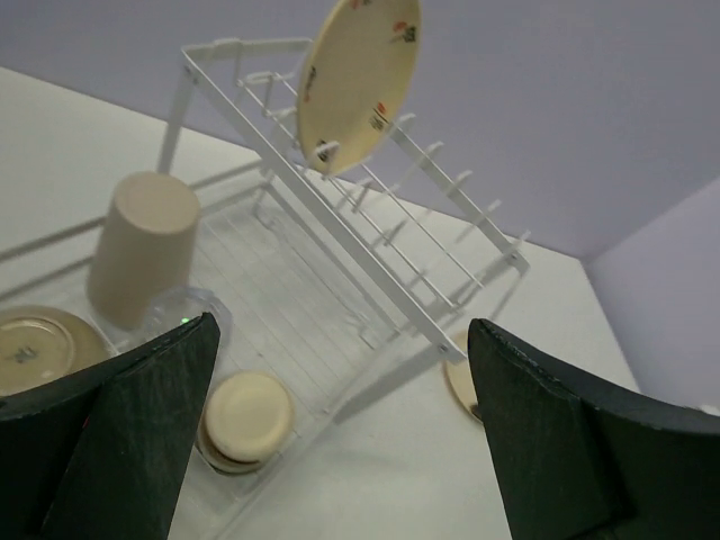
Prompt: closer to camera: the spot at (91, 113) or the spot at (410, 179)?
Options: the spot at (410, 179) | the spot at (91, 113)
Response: the spot at (91, 113)

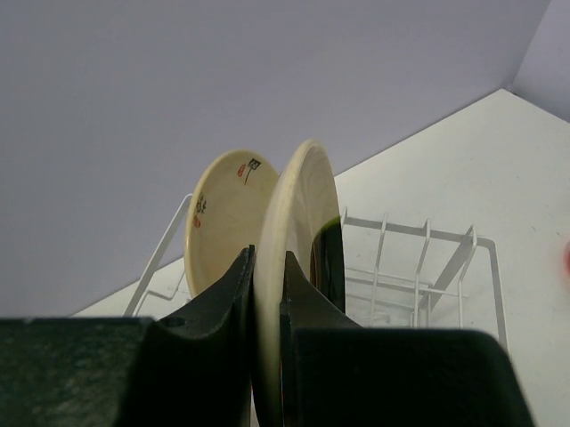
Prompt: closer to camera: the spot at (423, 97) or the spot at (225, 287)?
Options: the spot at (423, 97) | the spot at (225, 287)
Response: the spot at (225, 287)

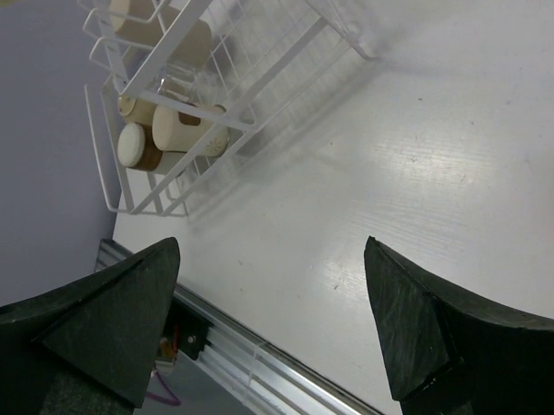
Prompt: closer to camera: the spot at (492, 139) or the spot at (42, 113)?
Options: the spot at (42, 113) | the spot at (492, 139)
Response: the spot at (492, 139)

